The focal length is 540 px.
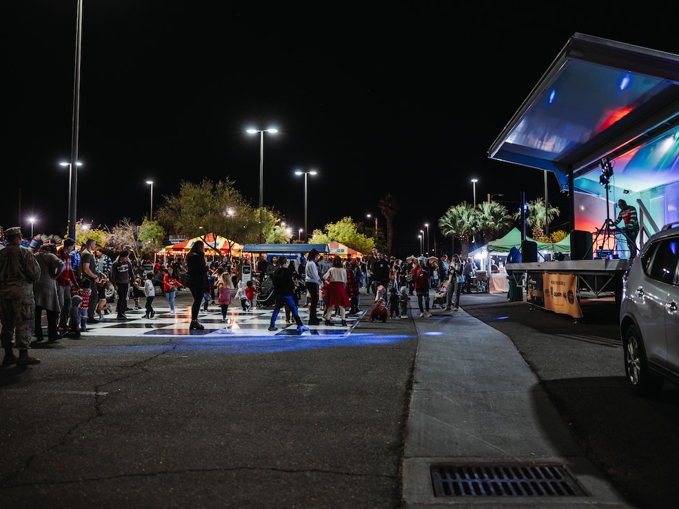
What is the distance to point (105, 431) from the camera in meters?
4.35

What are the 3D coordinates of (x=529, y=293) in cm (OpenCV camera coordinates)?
(591, 122, 1686)

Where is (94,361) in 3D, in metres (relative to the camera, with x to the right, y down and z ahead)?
(-3.34, 1.47, 7.35)

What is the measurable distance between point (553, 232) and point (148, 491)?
5062cm

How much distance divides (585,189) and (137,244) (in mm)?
55027

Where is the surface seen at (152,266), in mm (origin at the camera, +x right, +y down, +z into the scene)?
(-9300, 594, 26762)

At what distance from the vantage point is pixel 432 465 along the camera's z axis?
3.76m

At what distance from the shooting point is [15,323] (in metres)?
6.87

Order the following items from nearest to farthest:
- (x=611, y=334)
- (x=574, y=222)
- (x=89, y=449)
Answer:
(x=89, y=449) → (x=611, y=334) → (x=574, y=222)

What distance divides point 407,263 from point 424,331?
11795 mm

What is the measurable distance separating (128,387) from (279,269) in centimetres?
573

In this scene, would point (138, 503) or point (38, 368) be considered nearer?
point (138, 503)

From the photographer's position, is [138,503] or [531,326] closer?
[138,503]

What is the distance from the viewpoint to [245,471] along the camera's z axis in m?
3.52

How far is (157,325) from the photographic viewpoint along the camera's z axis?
12.2m

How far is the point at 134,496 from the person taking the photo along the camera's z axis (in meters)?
3.10

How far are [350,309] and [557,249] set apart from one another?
39.4ft

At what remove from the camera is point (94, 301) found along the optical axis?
1219 centimetres

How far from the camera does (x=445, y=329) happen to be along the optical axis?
11.4 meters

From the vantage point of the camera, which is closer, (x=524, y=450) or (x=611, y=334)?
(x=524, y=450)

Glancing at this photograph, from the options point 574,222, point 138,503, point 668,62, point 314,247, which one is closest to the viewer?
point 138,503

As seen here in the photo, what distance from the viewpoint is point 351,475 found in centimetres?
347

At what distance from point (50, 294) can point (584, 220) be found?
12903mm
